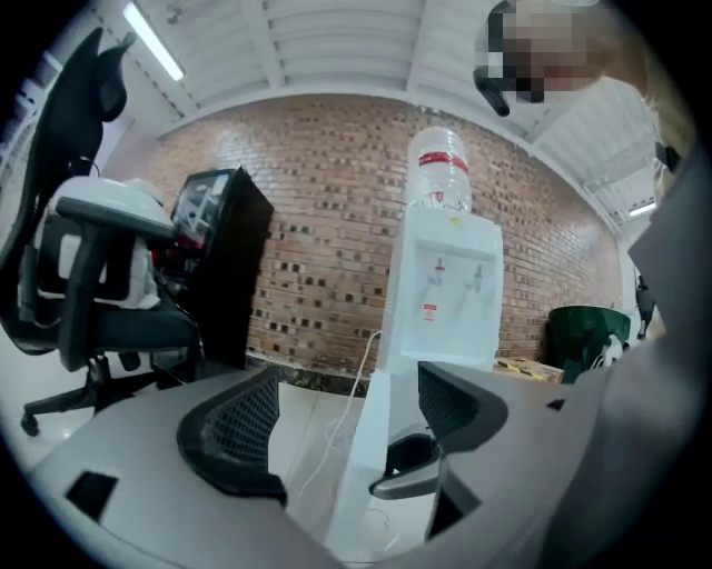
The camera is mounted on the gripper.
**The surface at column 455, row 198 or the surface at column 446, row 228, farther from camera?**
surface at column 455, row 198

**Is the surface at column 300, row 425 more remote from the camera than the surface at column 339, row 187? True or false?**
False.

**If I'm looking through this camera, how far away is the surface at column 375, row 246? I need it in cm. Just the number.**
96.4

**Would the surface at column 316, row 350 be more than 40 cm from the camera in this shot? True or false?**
True.

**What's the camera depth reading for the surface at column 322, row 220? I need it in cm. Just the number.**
97.6

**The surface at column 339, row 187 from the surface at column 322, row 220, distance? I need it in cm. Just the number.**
26.1

